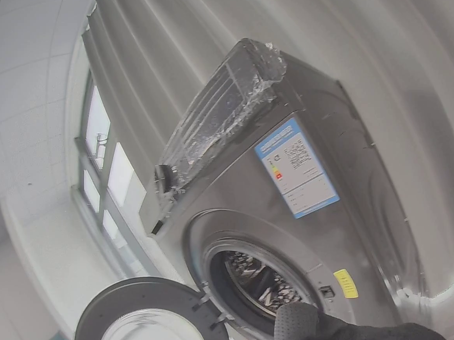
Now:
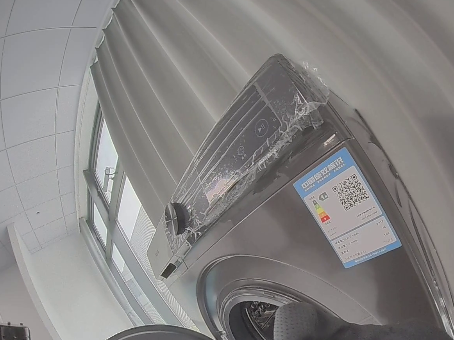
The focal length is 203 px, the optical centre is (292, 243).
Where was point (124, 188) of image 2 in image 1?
[115, 154]
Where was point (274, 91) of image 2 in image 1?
[239, 71]
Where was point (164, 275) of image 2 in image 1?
[154, 232]
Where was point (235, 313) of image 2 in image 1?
[215, 265]
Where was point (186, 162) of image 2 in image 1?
[173, 127]
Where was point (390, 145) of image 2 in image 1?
[368, 117]
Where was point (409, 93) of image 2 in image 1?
[391, 68]
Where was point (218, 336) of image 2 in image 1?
[200, 287]
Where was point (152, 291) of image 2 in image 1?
[141, 252]
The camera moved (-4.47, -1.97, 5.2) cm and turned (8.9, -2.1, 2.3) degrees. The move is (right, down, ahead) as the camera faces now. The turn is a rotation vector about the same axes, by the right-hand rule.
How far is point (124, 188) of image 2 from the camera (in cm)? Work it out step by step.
Match in image 1: (115, 154)
Lens distortion: too large to triangulate
Depth: about 171.6 cm
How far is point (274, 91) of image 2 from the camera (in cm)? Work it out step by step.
Match in image 1: (239, 71)
Lens distortion: too large to triangulate
Depth: about 17.2 cm
